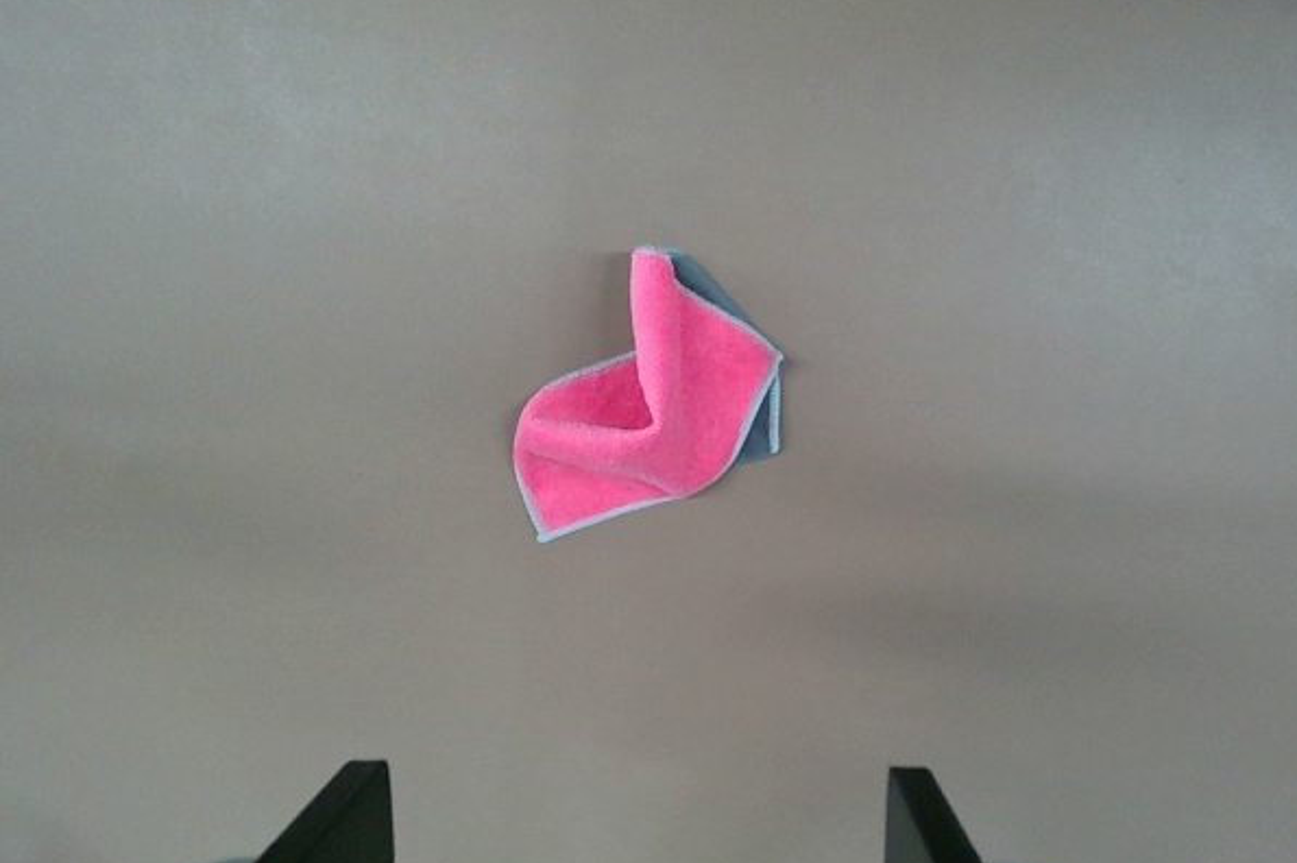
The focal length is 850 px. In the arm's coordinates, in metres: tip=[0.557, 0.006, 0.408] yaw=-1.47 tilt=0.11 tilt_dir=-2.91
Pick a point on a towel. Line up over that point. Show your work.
Towel: pixel (646, 406)
Spot straight below the gripper: (671, 437)
Error right in the image: about -0.016 m
Error up in the image: about 0.017 m
Image right, in the arm's axes = (cos(yaw), sin(yaw)) = (cos(-1.47), sin(-1.47)) = (0.101, -0.995)
Image up, in the arm's axes = (-sin(yaw), cos(yaw)) = (0.995, 0.101)
Move = error right * image right + error up * image up = -0.016 * (0.101, -0.995) + 0.017 * (0.995, 0.101) = (0.015, 0.018) m
Goal = tip + move = (0.557, 0.006) + (0.015, 0.018) = (0.572, 0.024) m
Distance to move = sqrt(0.015^2 + 0.018^2) = 0.023 m
Already lined up (within 0.02 m)? 0.023 >= 0.02, so no
